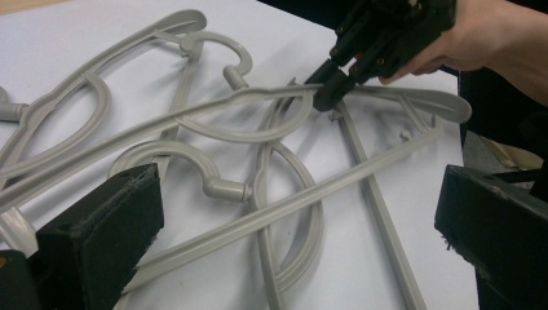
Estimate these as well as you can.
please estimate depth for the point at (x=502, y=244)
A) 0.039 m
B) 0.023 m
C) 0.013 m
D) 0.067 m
D
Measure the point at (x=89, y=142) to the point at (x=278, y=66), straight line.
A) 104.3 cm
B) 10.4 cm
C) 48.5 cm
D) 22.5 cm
D
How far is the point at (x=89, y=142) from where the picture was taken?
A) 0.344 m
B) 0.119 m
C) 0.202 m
C
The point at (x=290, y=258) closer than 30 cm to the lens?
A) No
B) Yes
B
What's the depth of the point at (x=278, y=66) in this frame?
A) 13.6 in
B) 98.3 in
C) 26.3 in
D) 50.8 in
A
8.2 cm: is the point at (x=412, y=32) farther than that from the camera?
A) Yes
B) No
A
